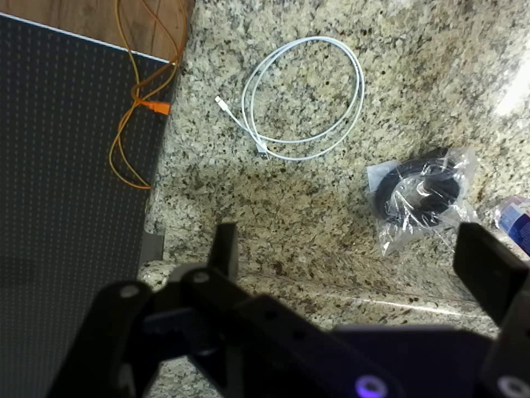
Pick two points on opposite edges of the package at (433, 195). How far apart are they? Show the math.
Physical span: about 14.7 cm
Endpoints: (373, 211), (468, 187)
Span in the image = sqrt((468 - 373)^2 + (211 - 187)^2) = 98 px
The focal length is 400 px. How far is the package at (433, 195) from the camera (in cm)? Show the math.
Depth = focal length * physical span / span in the image = 400 * 14.7 / 98 = 60.0 cm
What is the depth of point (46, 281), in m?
1.679
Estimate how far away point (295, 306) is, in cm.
58.0
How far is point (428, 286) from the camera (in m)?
0.706
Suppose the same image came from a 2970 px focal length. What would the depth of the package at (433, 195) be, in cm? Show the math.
Depth = focal length * physical span / span in the image = 2970 * 14.7 / 98 = 445.5 cm
